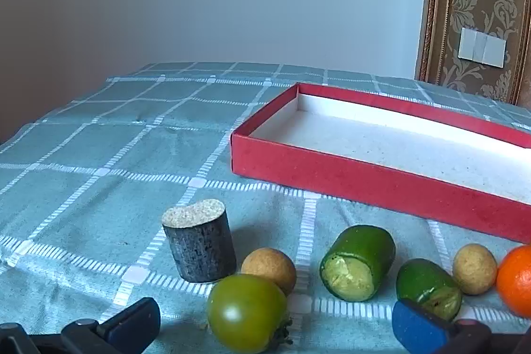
### To pass between the tan fruit at 475,266 and the big green tomato at 246,304 without going around either, which side of the tan fruit at 475,266 should the fingers skim past, left or right?
left

### If the image were flipped so that left becomes right, which side of the big green tomato at 246,304 would the tan fruit at 475,266 be on, left or right?
left

### Trimming one side off the image so that the shallow red box at 419,159 stays in, which side goes, the left or right?
left

